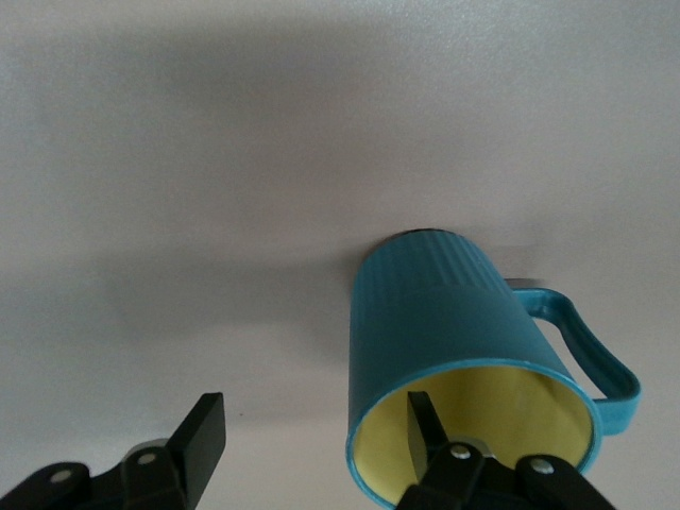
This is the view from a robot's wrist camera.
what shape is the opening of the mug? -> round
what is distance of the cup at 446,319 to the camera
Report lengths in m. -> about 0.133 m
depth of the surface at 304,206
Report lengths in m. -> about 0.192 m
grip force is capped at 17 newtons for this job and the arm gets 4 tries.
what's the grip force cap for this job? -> 17 newtons
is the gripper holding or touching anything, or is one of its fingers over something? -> one finger is at the mug's opening, no clear grip
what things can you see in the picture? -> a blue mug with a yellow inside, black gripper fingers, a plain pale surface
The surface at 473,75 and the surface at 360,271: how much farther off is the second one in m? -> about 0.037 m
